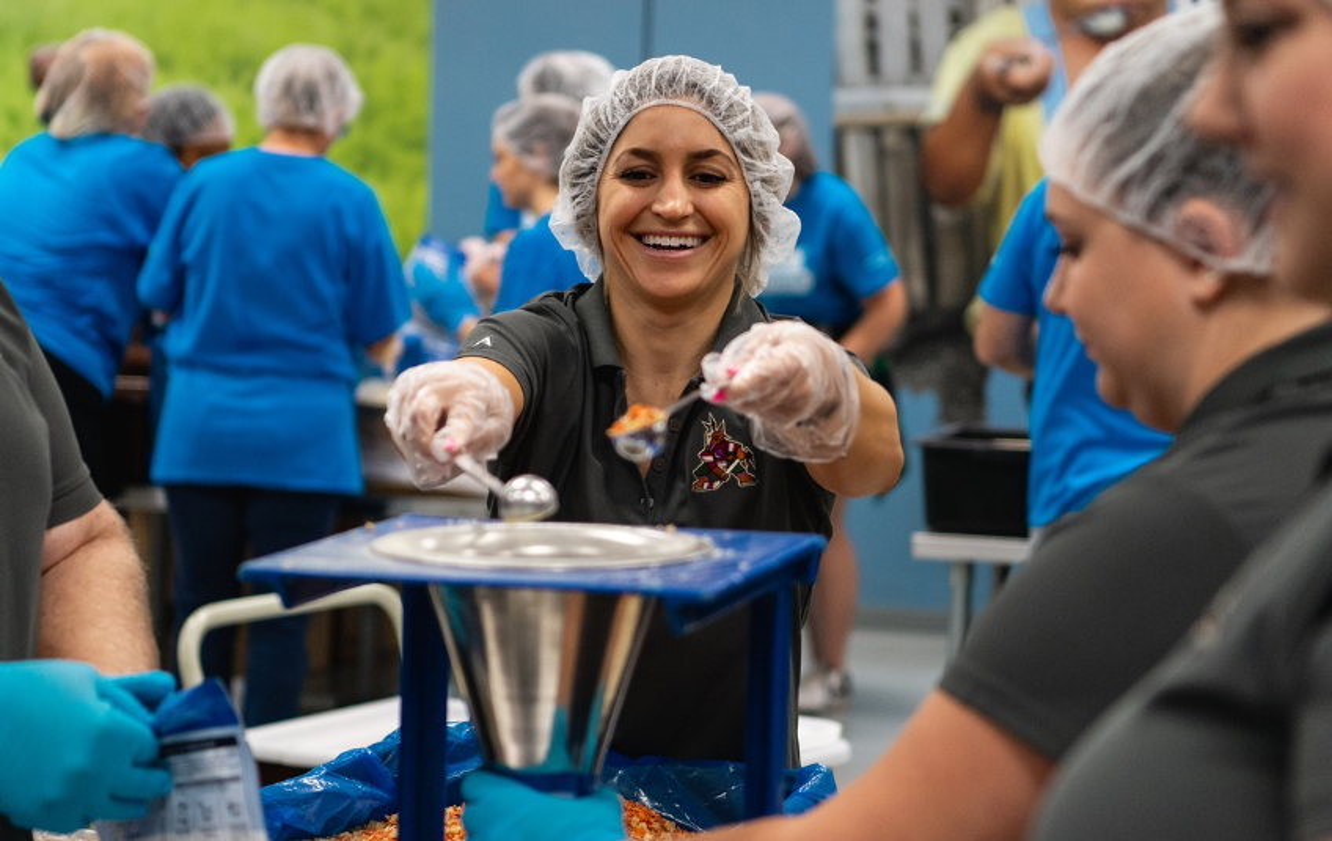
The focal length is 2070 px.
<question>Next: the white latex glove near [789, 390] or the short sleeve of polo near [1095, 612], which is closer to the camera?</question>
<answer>the short sleeve of polo</answer>
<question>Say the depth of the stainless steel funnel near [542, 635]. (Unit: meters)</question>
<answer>around 1.51 meters</answer>
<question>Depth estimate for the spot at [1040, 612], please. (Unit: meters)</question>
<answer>around 1.37 meters</answer>
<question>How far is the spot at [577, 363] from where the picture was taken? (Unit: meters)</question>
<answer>around 2.18 meters</answer>
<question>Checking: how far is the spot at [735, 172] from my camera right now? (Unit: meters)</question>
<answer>around 2.24 meters</answer>
